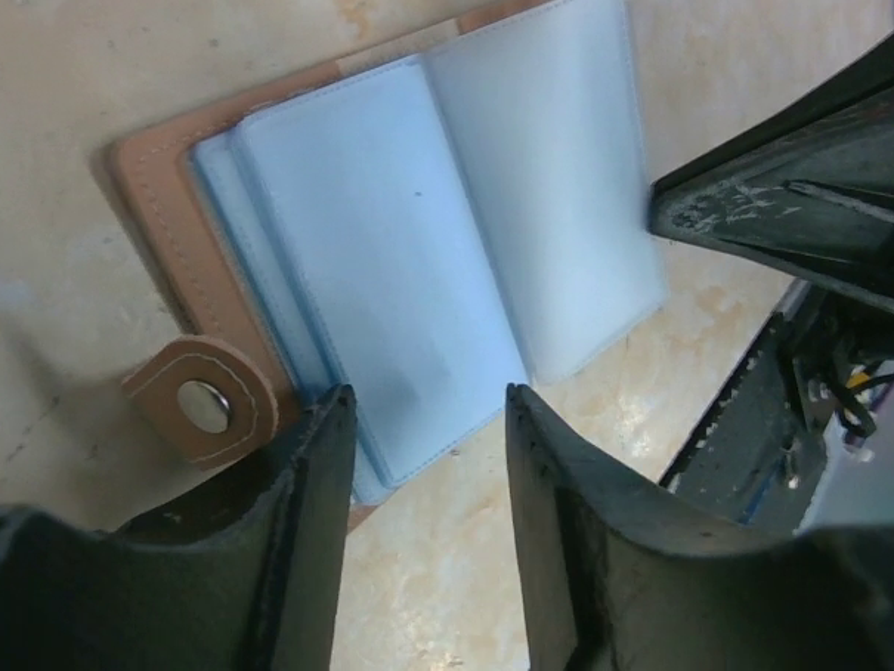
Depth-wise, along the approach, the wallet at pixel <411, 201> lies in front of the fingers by 0.039m.
